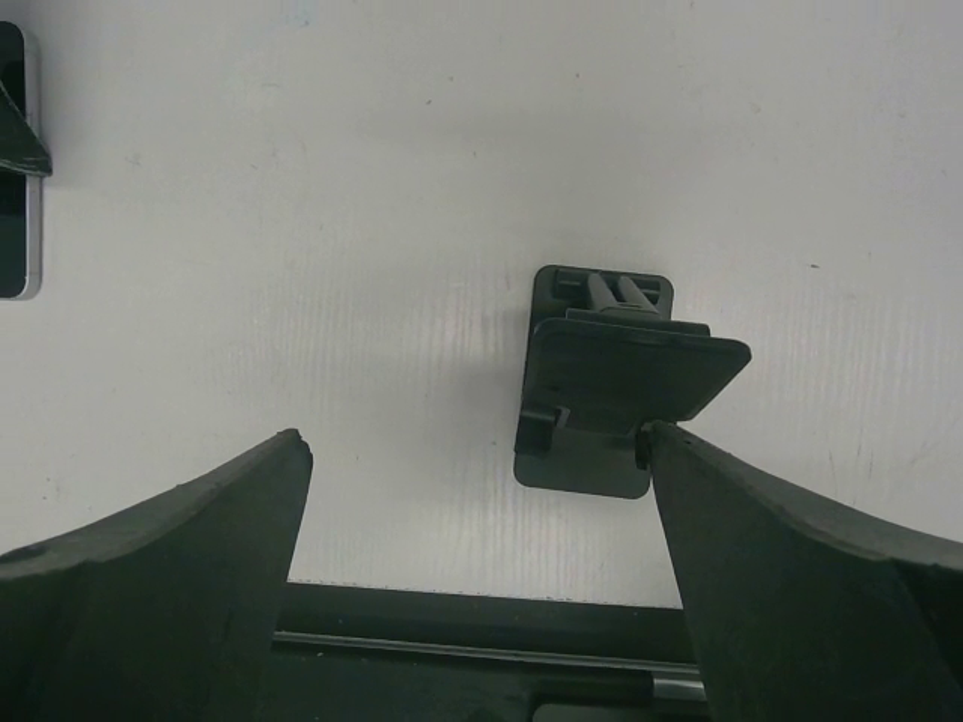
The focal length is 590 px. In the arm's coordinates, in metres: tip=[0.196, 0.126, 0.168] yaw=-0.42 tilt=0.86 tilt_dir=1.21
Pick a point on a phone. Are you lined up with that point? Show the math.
Phone: at (21, 218)
Going straight down, the gripper lands at: (504, 395)
Gap right in the image: about -0.261 m
Gap up in the image: about 0.097 m
Image right, in the arm's axes = (cos(yaw), sin(yaw)) = (cos(-0.42), sin(-0.42)) = (0.913, -0.408)
Image up, in the arm's axes = (-sin(yaw), cos(yaw)) = (0.408, 0.913)
Move = gap right * image right + gap up * image up = -0.261 * (0.913, -0.408) + 0.097 * (0.408, 0.913) = (-0.199, 0.195) m
Target = tip + move = (0.196, 0.126) + (-0.199, 0.195) = (-0.003, 0.321) m
Length of the move = sqrt((-0.199)^2 + 0.195^2) = 0.279 m
Lined up (within 0.02 m)? 0.279 >= 0.02, so no
